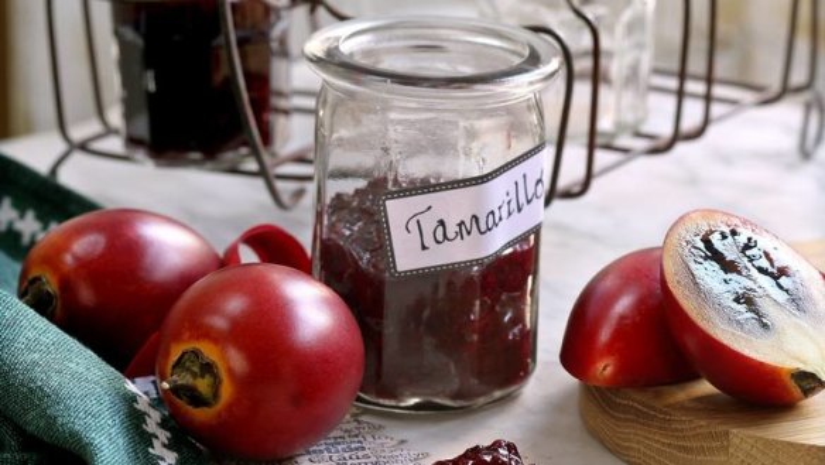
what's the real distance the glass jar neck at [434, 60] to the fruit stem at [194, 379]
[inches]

approx 4.8 inches

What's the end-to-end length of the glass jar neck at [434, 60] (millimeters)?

close to 67 millimeters

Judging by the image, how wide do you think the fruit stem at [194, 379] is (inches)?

It's about 0.5 inches across.

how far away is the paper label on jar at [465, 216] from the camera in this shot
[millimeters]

Estimated at 537 millimeters.

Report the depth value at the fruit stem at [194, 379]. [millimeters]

Close to 514 millimeters.

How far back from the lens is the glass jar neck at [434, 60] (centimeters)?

That's 58.0 centimeters.

